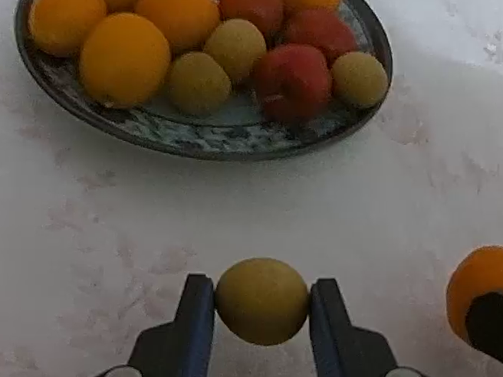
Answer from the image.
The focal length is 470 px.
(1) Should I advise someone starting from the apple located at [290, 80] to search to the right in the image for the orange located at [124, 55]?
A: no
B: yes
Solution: A
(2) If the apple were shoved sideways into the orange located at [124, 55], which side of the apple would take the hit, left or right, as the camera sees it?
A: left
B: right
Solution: A
